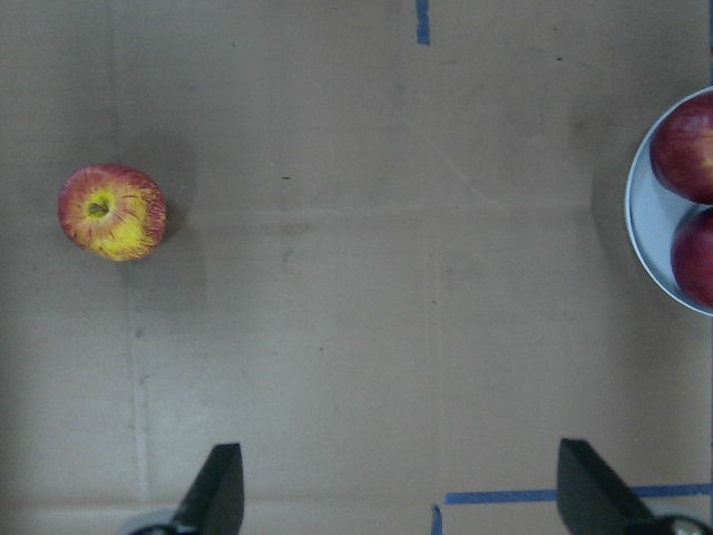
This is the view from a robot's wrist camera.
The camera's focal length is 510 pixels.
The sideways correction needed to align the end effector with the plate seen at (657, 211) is 0.226 m right.
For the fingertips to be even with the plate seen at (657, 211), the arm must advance 0.258 m.
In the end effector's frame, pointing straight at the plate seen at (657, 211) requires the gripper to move up.
